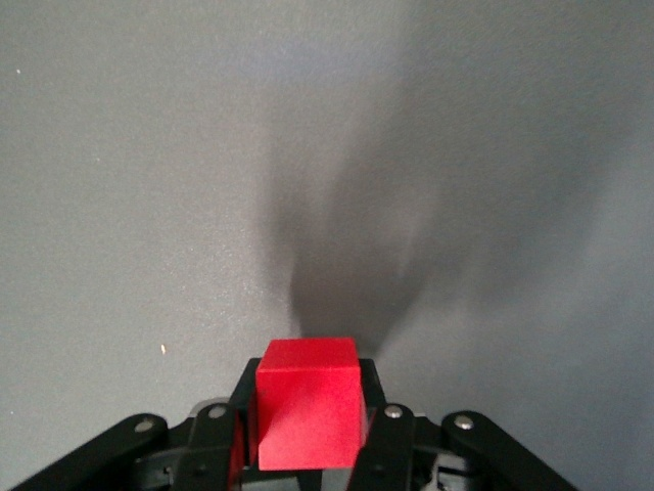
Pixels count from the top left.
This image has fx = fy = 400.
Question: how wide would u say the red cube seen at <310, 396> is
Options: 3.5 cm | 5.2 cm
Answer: 3.5 cm

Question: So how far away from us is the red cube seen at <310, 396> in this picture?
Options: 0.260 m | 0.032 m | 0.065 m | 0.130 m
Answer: 0.130 m

